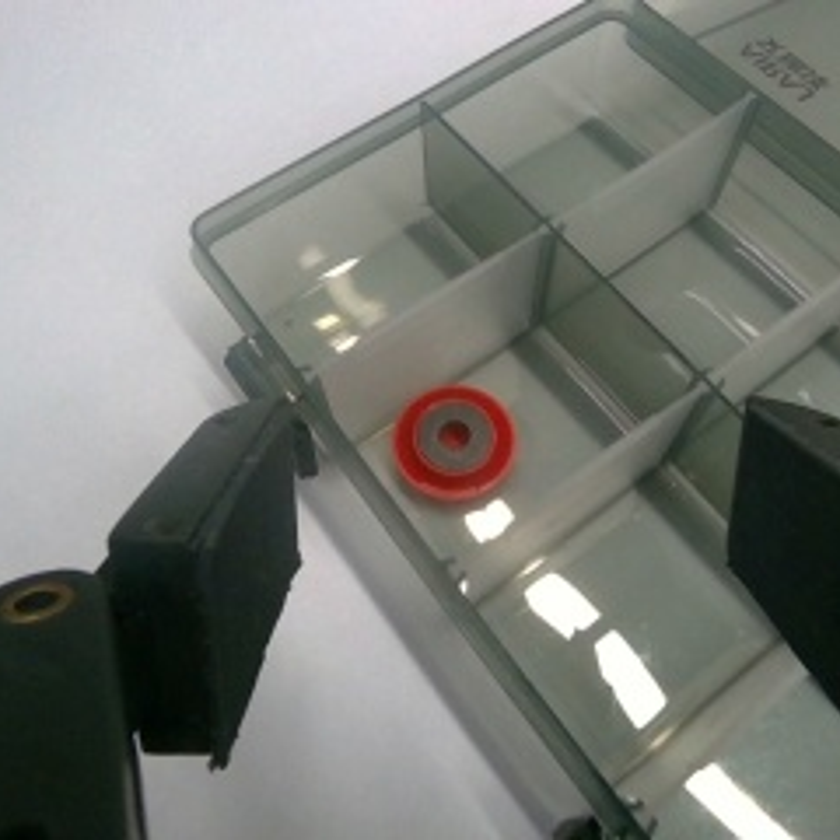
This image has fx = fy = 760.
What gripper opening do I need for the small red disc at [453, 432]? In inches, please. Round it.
1 inch
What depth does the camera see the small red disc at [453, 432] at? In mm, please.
183 millimetres
